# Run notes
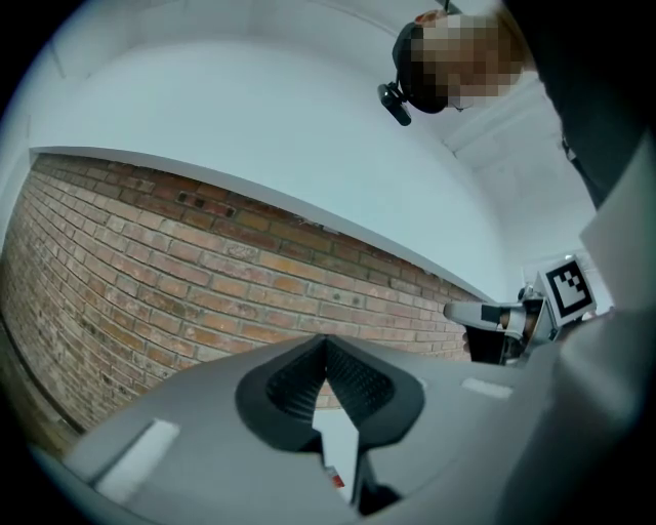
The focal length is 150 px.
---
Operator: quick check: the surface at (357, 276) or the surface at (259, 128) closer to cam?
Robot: surface at (259, 128)
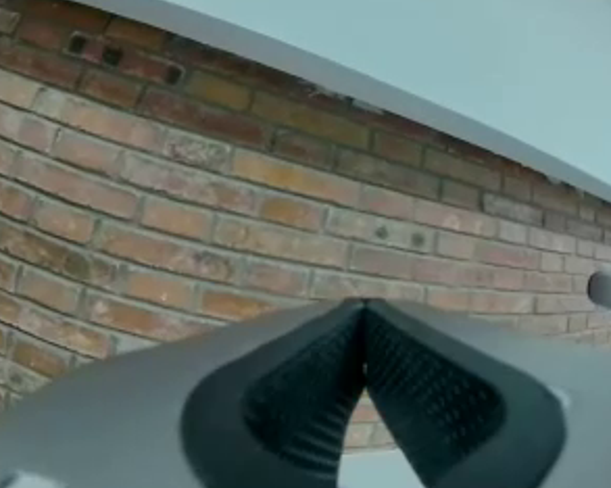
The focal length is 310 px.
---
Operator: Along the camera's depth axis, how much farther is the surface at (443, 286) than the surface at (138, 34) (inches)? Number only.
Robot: 7.3
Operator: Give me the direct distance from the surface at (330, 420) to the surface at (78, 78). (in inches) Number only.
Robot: 24.3
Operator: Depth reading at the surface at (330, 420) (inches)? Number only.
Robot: 4.1
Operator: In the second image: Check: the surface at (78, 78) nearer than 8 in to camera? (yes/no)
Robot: no
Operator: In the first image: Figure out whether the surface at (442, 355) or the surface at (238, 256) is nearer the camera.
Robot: surface at (238, 256)
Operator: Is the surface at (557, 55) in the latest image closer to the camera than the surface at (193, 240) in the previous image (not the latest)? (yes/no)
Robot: no
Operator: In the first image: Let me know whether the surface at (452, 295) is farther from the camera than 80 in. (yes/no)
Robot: no
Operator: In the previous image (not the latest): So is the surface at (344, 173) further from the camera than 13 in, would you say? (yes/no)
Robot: yes
